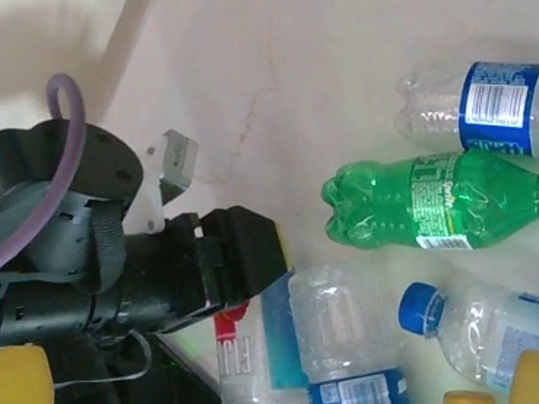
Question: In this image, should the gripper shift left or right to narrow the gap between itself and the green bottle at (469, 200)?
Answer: right

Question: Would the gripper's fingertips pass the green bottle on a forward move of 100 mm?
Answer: No

